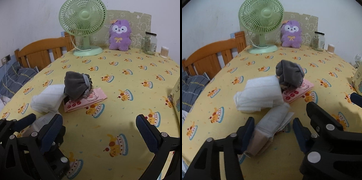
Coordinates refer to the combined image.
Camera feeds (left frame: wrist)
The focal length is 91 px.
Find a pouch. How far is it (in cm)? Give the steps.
Pixel: (77, 87)
Edge pixels: (77, 99), (78, 72)
Size in pixels = √((78 - 77)² + (99 - 72)²) = 27 px
True size ≈ 5.1 cm
Depth = focal length × true size / size in pixels = 91 × 5.1 / 27 = 17.2 cm
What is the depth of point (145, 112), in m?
0.158
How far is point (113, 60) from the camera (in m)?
0.364
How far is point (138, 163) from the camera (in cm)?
8.6
